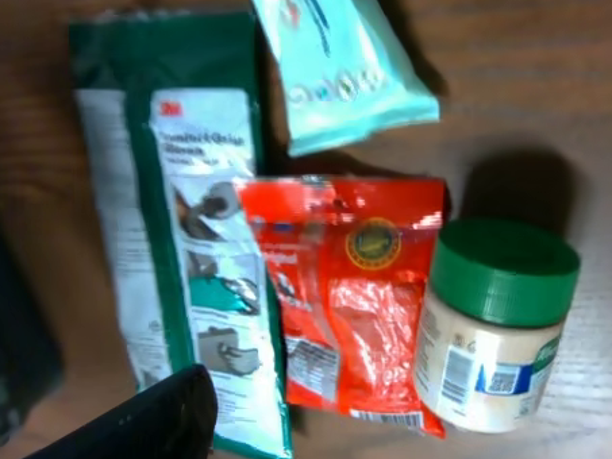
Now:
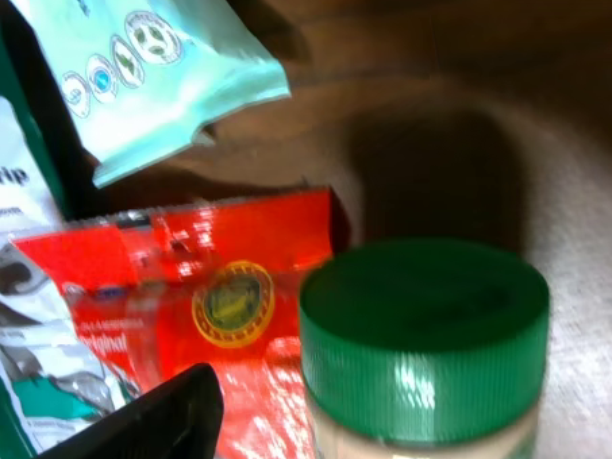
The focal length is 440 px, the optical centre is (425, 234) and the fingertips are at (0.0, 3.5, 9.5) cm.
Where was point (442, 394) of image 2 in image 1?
[513, 297]
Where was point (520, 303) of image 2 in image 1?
[561, 262]
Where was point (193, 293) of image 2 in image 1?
[347, 233]
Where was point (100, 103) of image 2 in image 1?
[315, 105]
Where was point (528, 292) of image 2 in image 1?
[566, 258]
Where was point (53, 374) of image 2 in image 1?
[224, 277]
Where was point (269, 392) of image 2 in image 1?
[388, 303]
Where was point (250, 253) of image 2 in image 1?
[385, 213]
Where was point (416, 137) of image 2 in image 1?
[508, 157]
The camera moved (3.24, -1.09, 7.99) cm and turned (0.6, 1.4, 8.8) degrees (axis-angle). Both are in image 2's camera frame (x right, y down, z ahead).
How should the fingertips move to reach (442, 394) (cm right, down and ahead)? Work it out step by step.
Match in image 1: (513, 297)
Lens distortion: small
Without the rotation = (513, 297) rotated by (-0.6, -1.4, -8.8) degrees = (511, 288)
Disparity in y = 288 - 394 = -106 px
Pixels from centre = 288 - 234 = 54 px
Depth = (focal length * move down - pixels from centre * move ahead) / disparity = (440 * (-1.09) - 54 * 7.99) / (-106) = (-479.6 - 431.46) / (-106) = -911.06 / (-106) = 8.6 cm
Right of the camera = (x - centre x) * depth / focal length = (442 - 425) * 8.6 / 440 = 0.3 cm
Down from the camera = (y - centre y) * depth / focal length = (394 - 234) * 8.6 / 440 = 3.1 cm
From the fingertips = (right, down, depth) - fingertips = (0.3, 3.1, 8.6) - (0.0, 3.5, 9.5) = (0.3, -0.4, -0.9) cm
Between the fingers? yes
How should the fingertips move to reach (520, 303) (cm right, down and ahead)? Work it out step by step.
Match in image 1: (561, 262)
Lens distortion: small
Without the rotation = (561, 262) rotated by (-0.6, -1.4, -8.8) degrees = (552, 246)
Disparity in y = 246 - 303 = -57 px
Pixels from centre = 246 - 234 = 12 px
Depth = (focal length * move down - pixels from centre * move ahead) / disparity = (440 * (-1.09) - 12 * 7.99) / (-57) = (-479.6 - 95.88) / (-57) = -575.48 / (-57) = 10.1 cm
Right of the camera = (x - centre x) * depth / focal length = (520 - 425) * 10.1 / 440 = 2.2 cm
Down from the camera = (y - centre y) * depth / focal length = (303 - 234) * 10.1 / 440 = 1.6 cm
From the fingertips = (right, down, depth) - fingertips = (2.2, 1.6, 10.1) - (0.0, 3.5, 9.5) = (2.2, -1.9, 0.6) cm
Between the fingers? maybe
